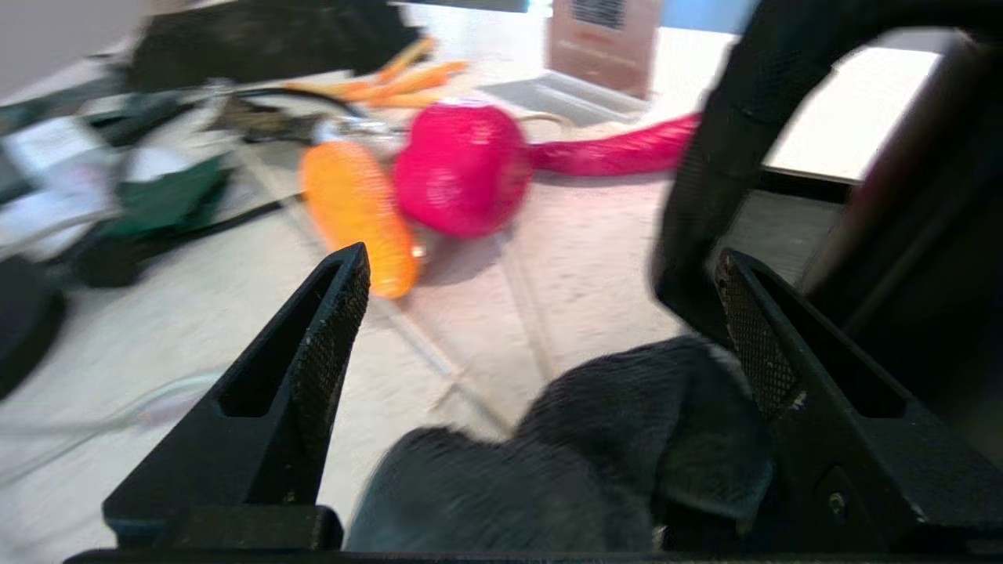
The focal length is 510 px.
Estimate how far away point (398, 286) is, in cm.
26.1
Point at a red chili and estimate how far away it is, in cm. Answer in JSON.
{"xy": [639, 151], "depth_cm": 32.6}
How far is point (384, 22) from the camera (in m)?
0.555
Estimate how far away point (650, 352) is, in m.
0.204
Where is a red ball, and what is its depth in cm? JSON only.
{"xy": [465, 169], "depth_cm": 25.6}
